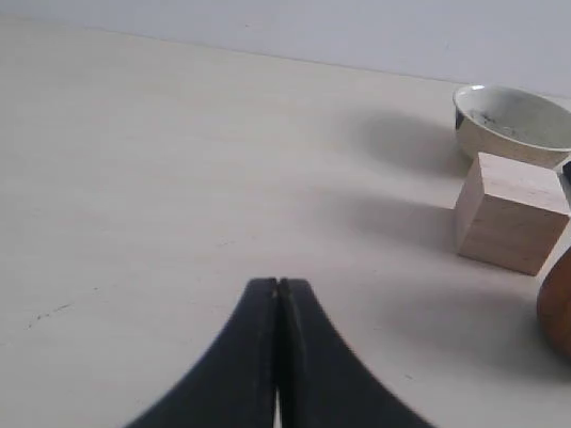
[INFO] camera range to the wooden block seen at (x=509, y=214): 37.7 centimetres
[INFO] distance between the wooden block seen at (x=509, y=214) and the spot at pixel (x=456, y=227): 5.5 centimetres
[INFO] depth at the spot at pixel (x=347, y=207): 43.8 centimetres
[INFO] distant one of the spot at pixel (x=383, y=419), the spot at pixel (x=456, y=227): the spot at pixel (x=456, y=227)
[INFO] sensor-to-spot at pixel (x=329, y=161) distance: 49.1 centimetres
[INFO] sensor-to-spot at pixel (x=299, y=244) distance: 39.4 centimetres
